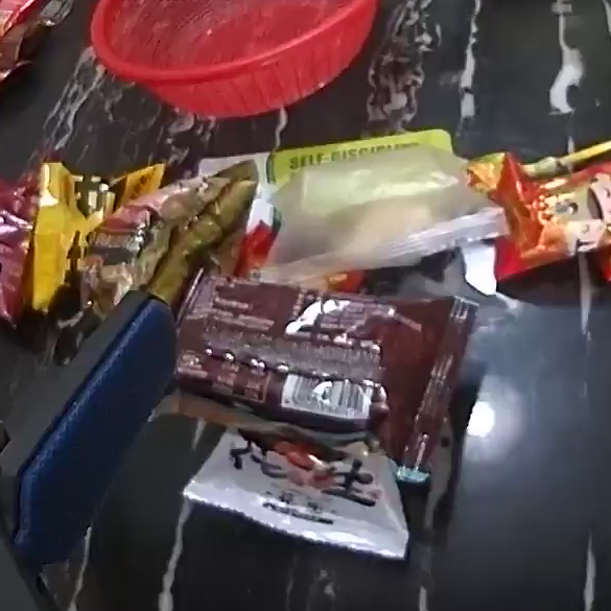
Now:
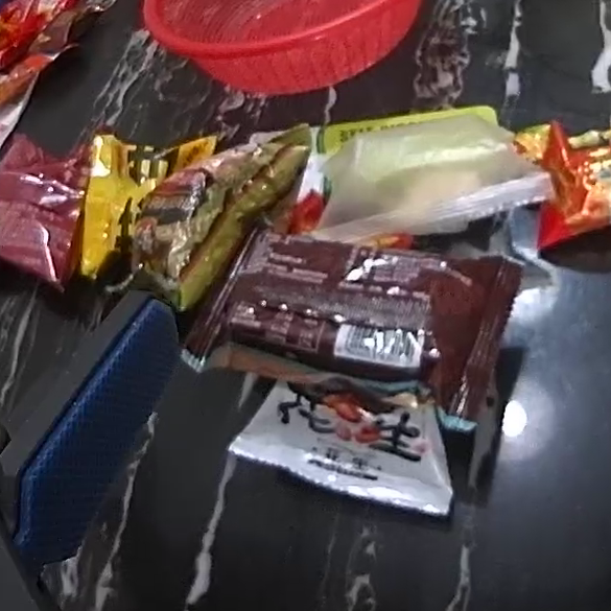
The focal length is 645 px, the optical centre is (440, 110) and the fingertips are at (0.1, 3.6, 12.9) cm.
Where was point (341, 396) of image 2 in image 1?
[292, 443]
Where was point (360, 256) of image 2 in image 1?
[307, 300]
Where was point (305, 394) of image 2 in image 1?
[256, 440]
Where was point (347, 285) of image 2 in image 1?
[294, 332]
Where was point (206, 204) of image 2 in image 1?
[151, 243]
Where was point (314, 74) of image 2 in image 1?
[264, 99]
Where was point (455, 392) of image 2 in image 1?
[407, 442]
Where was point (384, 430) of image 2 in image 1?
[337, 477]
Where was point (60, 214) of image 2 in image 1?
[10, 246]
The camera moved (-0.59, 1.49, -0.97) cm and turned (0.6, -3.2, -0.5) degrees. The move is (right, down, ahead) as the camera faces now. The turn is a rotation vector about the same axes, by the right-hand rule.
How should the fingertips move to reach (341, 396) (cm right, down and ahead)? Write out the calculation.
In image 1: (292, 443)
Lens distortion: too large to triangulate
Estimated depth ≈ 19.5 cm
Right of the camera ≈ -3.3 cm
Down from the camera ≈ 9.4 cm
Offset = (right, down, depth) - fingertips = (-3.3, 9.4, 19.5) - (0.1, 3.6, 12.9) = (-3.4, 5.8, 6.6) cm
Between the fingers? no
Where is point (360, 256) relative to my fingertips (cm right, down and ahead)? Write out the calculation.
In image 1: (307, 300)
Lens distortion: too large to triangulate
Estimated depth ≈ 21.3 cm
Right of the camera = (x - centre x) × depth / focal length = (360 - 440) × 21.3 / 645 = -2.6 cm
Down from the camera = (y - centre y) × depth / focal length = (256 - 110) × 21.3 / 645 = 4.8 cm
Offset = (right, down, depth) - fingertips = (-2.6, 4.8, 21.3) - (0.1, 3.6, 12.9) = (-2.7, 1.2, 8.4) cm
Between the fingers? no
